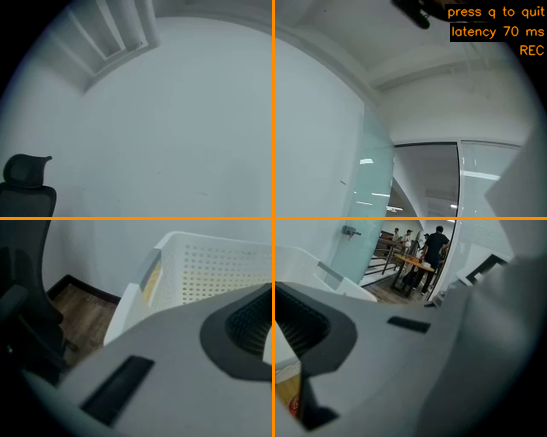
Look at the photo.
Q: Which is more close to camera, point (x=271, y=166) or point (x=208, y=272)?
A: point (x=208, y=272)
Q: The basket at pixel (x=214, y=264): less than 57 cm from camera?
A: yes
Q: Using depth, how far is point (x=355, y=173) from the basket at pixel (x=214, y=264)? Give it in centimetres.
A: about 131.2 cm
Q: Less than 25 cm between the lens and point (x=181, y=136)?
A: no
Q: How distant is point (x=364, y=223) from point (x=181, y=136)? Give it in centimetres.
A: about 165.5 cm
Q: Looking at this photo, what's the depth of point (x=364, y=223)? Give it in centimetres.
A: about 118.2 cm
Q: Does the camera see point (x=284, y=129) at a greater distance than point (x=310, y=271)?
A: yes
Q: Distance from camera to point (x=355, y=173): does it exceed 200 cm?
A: no
